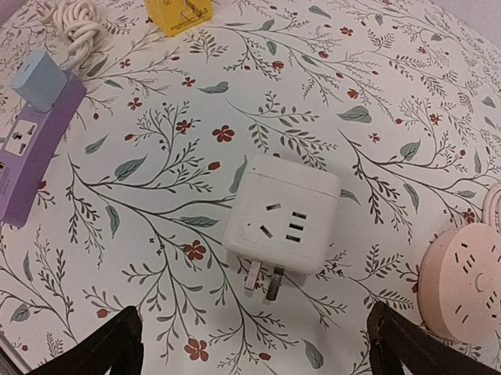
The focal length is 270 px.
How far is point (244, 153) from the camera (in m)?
0.211
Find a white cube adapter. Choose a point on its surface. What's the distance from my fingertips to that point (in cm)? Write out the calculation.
Where the fingertips would meet: at (254, 323), depth ≈ 9.3 cm
White cube adapter: at (282, 218), depth ≈ 13.7 cm
Forward = object depth - fingertip depth = 13.7 - 9.3 = 4.4 cm
Right of the fingertips ≈ 1.5 cm
Down from the fingertips ≈ -3.6 cm
Straight-line distance = √(forward² + right² + down²) = √(4.4² + 1.5² + (-3.6)²) = 5.9 cm
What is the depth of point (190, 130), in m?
0.217
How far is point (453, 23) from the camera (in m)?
0.301
